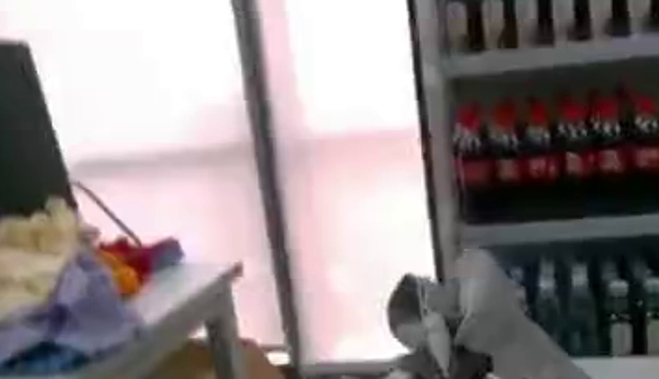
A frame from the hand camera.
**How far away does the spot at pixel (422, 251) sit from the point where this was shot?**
6.5 feet.

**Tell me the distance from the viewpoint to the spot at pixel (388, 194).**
6.5 feet.

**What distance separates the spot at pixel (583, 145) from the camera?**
4.0 feet.

